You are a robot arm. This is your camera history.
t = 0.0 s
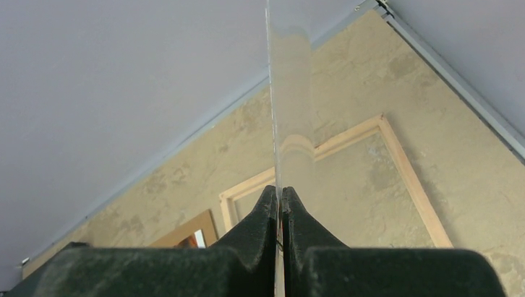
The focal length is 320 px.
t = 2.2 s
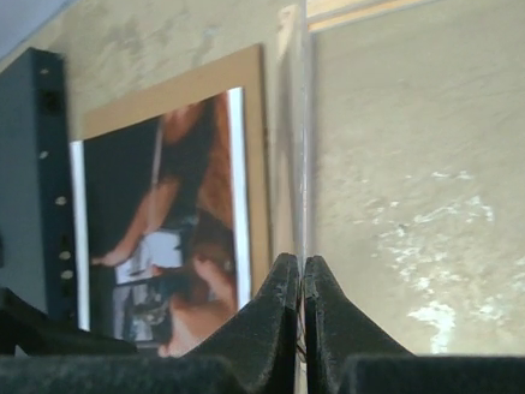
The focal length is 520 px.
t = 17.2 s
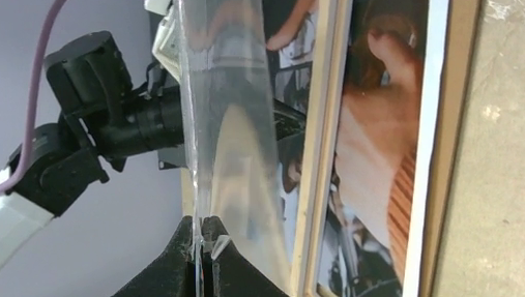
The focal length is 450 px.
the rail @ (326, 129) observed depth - 43 cm.
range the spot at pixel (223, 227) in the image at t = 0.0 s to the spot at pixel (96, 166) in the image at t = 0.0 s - 34 cm.
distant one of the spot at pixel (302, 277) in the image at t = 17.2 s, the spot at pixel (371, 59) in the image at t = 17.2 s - The spot at pixel (302, 277) in the image at t = 17.2 s.
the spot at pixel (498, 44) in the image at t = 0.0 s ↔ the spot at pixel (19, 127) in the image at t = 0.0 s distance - 75 cm.
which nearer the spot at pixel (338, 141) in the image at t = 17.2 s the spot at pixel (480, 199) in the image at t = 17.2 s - The spot at pixel (480, 199) in the image at t = 17.2 s.
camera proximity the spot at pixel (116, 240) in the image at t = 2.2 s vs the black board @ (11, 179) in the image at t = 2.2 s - The spot at pixel (116, 240) in the image at t = 2.2 s.
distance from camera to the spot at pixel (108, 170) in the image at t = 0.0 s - 75 cm.
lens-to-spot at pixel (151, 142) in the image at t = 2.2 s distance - 57 cm.
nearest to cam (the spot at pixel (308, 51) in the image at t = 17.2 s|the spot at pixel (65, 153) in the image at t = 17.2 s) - The spot at pixel (65, 153) in the image at t = 17.2 s.
